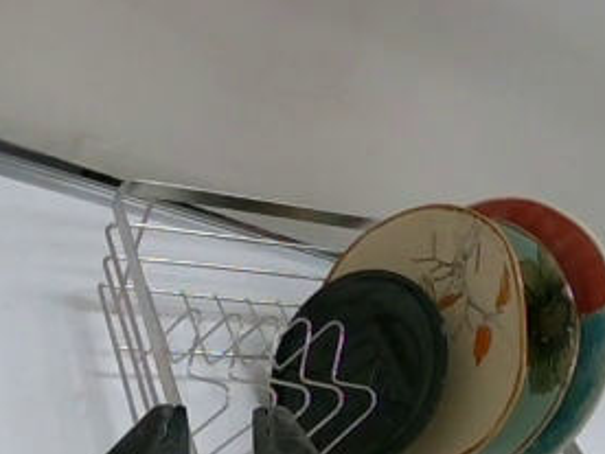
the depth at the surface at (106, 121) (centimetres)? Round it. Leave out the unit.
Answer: 74
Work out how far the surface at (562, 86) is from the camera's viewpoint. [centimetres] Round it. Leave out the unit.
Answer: 80
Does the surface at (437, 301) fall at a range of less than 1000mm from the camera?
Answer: yes
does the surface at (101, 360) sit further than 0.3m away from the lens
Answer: yes
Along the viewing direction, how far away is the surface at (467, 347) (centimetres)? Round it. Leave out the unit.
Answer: 58
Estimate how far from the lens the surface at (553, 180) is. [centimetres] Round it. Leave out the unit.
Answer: 86
